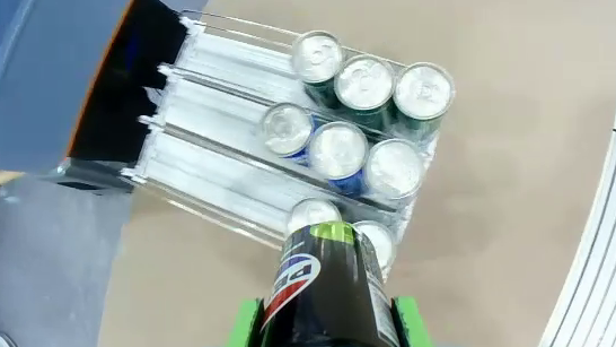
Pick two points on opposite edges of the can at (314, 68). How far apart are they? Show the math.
Actual size ≈ 4.3 cm
Edge pixels: (294, 67), (339, 70)
Size in pixels = √((339 − 294)² + (70 − 67)²) = 45 px
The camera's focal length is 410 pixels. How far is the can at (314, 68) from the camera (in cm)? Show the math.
Distance from the camera = focal length × actual size / size in pixels = 410 × 4.3 / 45 = 39.2 cm
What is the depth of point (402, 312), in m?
0.135
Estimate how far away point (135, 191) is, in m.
0.552
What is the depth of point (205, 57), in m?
0.533
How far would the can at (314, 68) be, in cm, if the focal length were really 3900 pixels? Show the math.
Distance from the camera = focal length × actual size / size in pixels = 3900 × 4.3 / 45 = 372.7 cm
